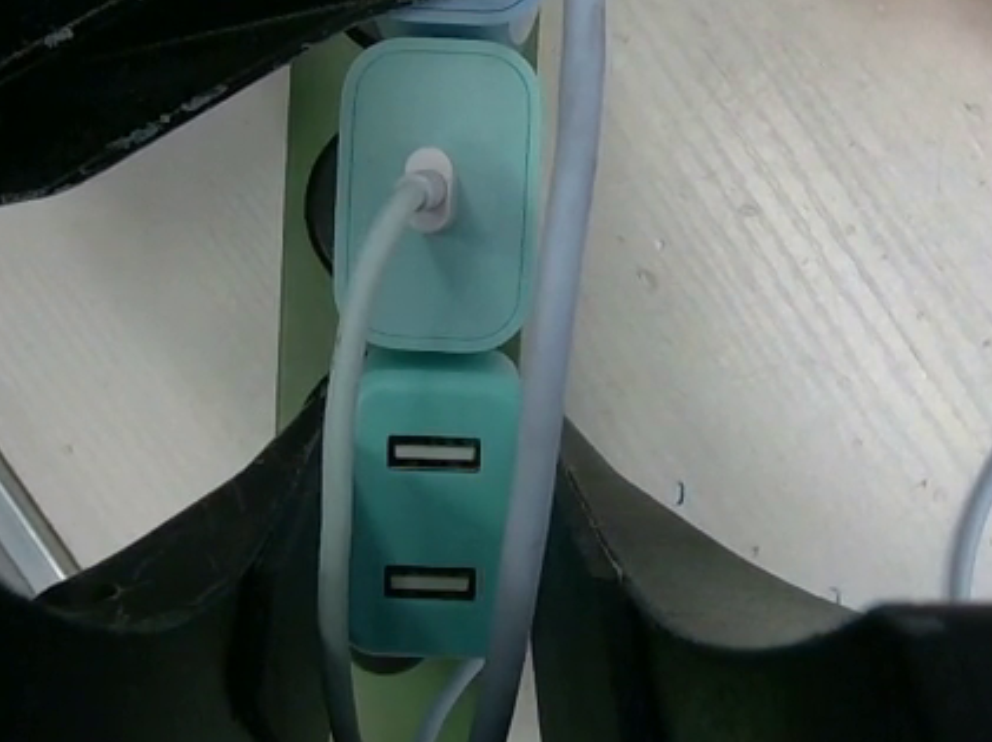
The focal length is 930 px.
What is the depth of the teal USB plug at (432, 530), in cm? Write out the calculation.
Real size ≈ 4.1 cm
Edges: (428, 655), (440, 356)
Size in pixels = √((440 - 428)² + (655 - 356)²) = 299 px
Depth = focal length × real size / size in pixels = 930 × 4.1 / 299 = 12.8 cm
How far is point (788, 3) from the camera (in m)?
0.188
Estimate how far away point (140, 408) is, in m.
0.216
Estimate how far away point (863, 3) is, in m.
0.186
